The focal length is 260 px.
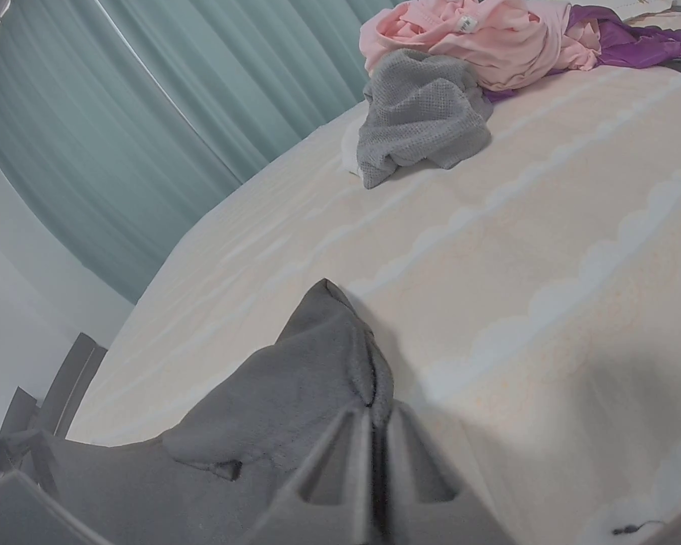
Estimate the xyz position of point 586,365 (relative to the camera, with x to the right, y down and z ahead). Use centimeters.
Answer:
(8.2, 3.2, 6.3)

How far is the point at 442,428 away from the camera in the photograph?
8.1 cm

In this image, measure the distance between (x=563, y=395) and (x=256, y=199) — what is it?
629 millimetres

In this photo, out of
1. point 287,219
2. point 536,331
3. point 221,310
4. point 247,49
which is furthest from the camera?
point 247,49

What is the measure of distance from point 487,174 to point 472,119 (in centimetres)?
5.6

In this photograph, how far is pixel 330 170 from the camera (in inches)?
15.19

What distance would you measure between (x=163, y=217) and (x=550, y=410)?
2.015 meters

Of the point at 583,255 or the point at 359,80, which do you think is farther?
the point at 359,80

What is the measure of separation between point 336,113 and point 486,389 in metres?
1.429

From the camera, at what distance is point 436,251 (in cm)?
14.2

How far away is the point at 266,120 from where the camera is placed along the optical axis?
4.030ft

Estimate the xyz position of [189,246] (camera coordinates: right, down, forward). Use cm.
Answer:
(-50.9, -8.4, 82.1)

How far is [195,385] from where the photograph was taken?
201mm

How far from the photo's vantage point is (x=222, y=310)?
270 mm

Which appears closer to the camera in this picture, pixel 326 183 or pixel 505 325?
pixel 505 325

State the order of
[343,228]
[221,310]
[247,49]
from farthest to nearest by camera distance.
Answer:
[247,49] > [221,310] > [343,228]

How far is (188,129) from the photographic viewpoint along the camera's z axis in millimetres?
1234

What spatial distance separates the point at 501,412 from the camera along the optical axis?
73 millimetres

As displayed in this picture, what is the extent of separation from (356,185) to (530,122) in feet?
0.613

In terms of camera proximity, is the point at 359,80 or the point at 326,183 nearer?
the point at 326,183

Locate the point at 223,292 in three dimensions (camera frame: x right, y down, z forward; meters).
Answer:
(-0.142, 0.024, 0.305)

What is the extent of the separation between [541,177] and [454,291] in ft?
0.322

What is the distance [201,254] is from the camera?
564 millimetres
